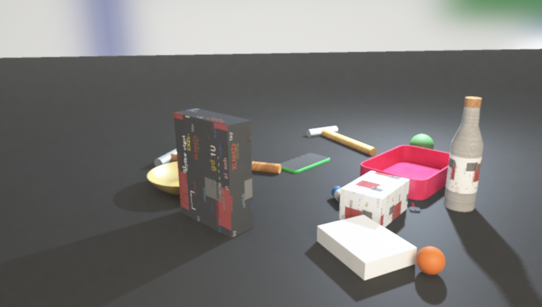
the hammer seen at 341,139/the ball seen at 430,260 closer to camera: The ball.
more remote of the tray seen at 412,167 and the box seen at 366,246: The tray.
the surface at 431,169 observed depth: 1108 millimetres.
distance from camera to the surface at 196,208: 829 millimetres.
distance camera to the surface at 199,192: 811 millimetres.
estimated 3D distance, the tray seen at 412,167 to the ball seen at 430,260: 522 millimetres.
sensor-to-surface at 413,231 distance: 789 millimetres.
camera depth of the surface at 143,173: 1109 millimetres.
